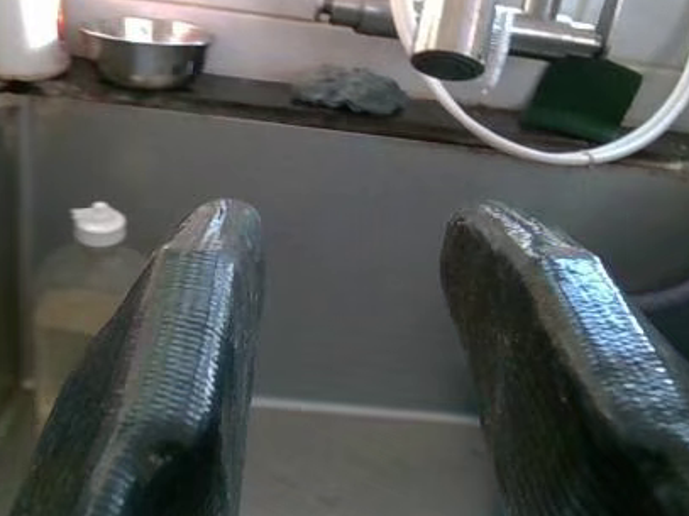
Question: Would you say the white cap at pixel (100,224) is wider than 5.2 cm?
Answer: no

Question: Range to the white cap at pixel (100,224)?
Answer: Roughly 39.1 cm from the viewpoint.

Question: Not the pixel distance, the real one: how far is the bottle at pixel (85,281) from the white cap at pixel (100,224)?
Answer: It's about 3.9 cm.

